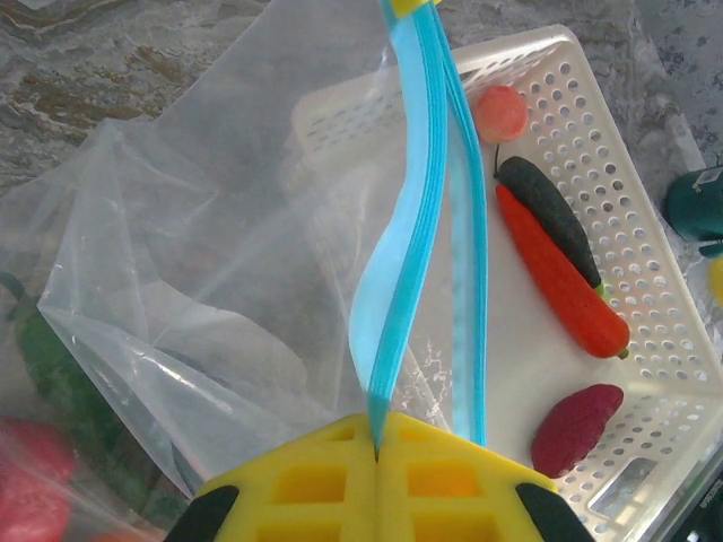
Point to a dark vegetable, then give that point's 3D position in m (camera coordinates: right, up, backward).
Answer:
[550, 216], at (0.156, 0.047, -0.374)

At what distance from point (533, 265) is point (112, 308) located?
0.319 m

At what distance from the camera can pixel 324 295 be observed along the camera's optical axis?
0.311 metres

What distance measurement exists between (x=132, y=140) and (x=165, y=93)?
4.0 centimetres

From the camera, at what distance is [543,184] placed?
14.66 inches

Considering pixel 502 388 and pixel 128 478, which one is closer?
pixel 128 478

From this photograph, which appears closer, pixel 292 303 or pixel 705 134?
pixel 292 303

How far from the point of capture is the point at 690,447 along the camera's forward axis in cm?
33.2

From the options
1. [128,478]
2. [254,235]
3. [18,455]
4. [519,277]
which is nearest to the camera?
[18,455]

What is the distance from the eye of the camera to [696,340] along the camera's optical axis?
1.182ft

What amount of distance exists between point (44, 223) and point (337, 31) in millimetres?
247

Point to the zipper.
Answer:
(414, 204)

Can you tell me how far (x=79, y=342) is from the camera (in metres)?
0.248

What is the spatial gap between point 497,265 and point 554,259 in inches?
1.90

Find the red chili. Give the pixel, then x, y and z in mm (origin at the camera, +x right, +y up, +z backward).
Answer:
(560, 285), at (166, -12, -378)

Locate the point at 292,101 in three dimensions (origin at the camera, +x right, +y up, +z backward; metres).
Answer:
(-0.055, 0.124, -0.322)

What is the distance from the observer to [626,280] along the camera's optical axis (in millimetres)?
386

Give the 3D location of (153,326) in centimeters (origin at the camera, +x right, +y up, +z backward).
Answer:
(-12.9, -3.3, -26.6)

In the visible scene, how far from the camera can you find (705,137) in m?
0.598

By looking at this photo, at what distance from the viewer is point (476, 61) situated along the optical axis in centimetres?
29.2

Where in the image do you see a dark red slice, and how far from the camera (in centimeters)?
(576,428), 35.2 centimeters
